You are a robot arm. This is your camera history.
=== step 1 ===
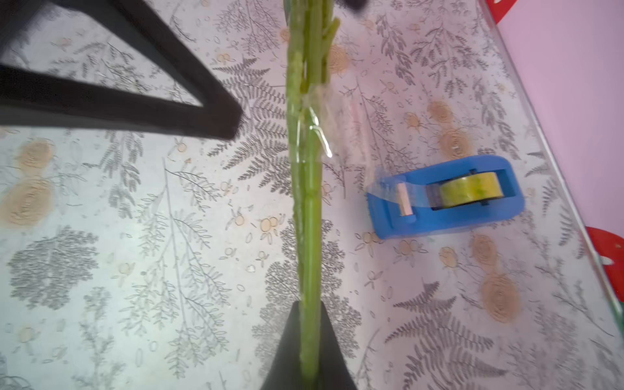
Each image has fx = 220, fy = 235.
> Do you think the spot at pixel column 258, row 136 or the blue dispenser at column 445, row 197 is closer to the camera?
The blue dispenser at column 445, row 197
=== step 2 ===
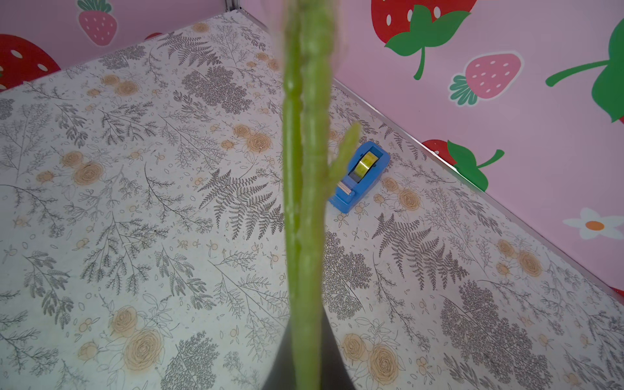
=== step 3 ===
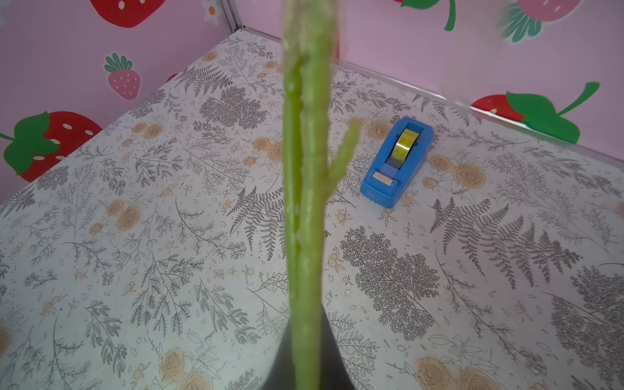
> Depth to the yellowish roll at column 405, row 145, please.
287mm
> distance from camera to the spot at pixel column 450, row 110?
379mm
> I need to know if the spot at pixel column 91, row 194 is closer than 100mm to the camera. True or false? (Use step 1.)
False
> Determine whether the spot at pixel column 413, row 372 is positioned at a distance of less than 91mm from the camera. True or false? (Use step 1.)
False
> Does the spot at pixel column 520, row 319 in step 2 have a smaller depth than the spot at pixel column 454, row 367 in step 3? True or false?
False
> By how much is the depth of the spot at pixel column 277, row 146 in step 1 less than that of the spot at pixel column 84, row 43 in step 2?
251mm
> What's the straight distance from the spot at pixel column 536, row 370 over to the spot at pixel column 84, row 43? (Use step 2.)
978mm
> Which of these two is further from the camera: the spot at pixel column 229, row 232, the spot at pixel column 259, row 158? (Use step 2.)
The spot at pixel column 259, row 158
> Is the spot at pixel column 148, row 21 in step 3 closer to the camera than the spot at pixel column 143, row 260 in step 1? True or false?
False
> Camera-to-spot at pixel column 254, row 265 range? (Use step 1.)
193mm
